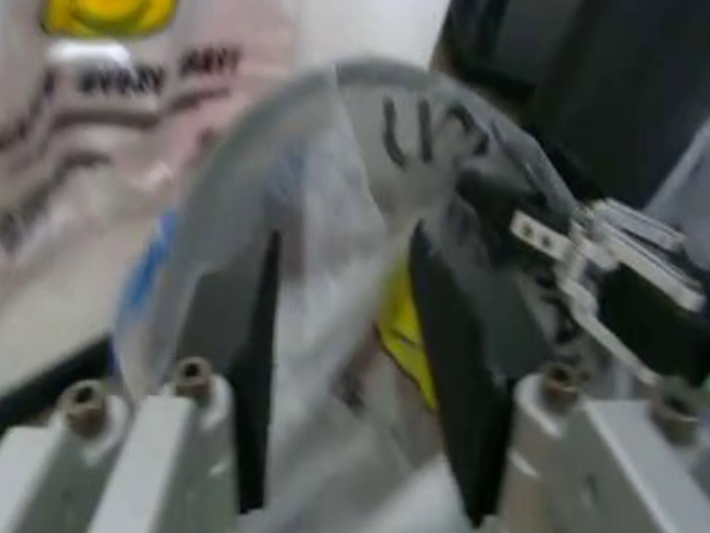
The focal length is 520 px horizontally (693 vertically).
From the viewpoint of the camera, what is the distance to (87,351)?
539mm

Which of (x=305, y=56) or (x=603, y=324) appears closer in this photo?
(x=603, y=324)

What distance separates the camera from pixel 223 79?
435mm

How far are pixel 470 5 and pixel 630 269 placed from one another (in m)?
1.079

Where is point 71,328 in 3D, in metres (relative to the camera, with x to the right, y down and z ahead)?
(-0.289, 0.048, 0.506)

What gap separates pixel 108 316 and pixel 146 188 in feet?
0.503

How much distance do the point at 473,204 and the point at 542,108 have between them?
0.634 metres

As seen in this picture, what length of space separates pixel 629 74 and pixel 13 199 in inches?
29.97

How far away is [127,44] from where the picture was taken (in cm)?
37.0

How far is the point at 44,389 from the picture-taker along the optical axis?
1.696 feet

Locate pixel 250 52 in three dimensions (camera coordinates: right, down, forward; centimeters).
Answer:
(-8.7, -13.6, 43.3)

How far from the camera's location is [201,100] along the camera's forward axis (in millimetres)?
435

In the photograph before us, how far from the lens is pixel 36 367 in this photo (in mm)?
497

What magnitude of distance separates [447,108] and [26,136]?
0.929ft

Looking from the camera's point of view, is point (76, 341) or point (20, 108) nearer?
point (20, 108)

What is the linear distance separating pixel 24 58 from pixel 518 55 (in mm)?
1122

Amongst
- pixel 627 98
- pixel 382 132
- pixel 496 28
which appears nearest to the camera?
pixel 382 132

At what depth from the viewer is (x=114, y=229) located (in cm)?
48.2

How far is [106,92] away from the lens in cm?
37.9

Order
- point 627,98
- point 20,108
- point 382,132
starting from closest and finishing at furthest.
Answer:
point 382,132
point 20,108
point 627,98

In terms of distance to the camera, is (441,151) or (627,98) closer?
(441,151)

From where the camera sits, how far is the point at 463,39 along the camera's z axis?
47.01 inches

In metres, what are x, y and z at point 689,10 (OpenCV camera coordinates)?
(0.431, -0.249, 0.718)
